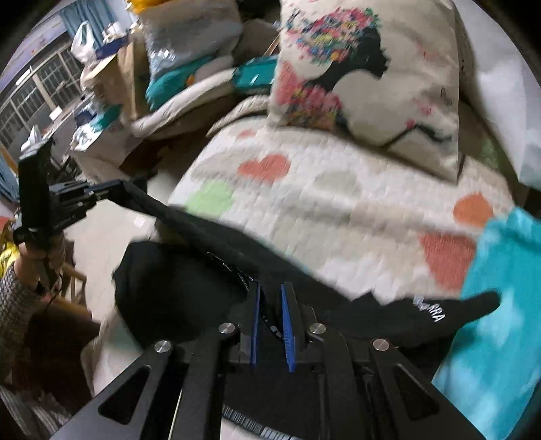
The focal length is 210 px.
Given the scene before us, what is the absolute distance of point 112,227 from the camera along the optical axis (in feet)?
3.286

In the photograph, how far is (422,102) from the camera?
0.190 metres

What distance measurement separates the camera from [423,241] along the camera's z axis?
209 mm

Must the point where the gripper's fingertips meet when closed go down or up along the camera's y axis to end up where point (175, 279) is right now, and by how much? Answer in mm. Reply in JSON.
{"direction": "down", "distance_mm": 30}

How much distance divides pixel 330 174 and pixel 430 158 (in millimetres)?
168

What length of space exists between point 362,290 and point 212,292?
18.4cm

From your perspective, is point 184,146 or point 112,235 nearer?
point 112,235

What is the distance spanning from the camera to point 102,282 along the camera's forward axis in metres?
0.806

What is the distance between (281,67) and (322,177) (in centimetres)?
23.5

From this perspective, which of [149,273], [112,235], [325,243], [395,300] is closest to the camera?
[395,300]

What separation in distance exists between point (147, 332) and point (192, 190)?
0.264m

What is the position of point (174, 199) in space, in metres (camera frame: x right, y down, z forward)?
(-0.185, -0.068, 0.383)

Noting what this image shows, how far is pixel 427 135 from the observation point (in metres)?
0.210

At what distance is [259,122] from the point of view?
0.432m

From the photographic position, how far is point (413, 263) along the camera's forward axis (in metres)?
0.206

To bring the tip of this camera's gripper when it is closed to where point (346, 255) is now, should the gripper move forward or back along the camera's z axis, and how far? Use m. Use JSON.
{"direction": "forward", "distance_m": 0.114}

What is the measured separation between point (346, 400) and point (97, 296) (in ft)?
3.889

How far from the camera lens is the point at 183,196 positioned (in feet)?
1.236

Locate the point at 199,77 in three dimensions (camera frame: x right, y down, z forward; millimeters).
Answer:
(-220, -504, 510)

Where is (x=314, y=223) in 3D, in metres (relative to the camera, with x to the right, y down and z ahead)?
(0.063, -0.013, 0.275)

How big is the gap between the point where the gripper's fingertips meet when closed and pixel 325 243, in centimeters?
15.0

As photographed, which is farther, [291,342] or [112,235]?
[112,235]

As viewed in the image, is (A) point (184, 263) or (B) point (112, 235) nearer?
(A) point (184, 263)

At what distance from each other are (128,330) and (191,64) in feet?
2.458

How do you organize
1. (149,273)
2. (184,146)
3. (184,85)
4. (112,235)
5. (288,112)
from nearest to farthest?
1. (149,273)
2. (288,112)
3. (184,85)
4. (112,235)
5. (184,146)

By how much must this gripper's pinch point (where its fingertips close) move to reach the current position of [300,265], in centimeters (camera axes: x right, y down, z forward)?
(4.0, 0.3, 12.6)

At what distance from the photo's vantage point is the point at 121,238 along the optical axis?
3.026ft
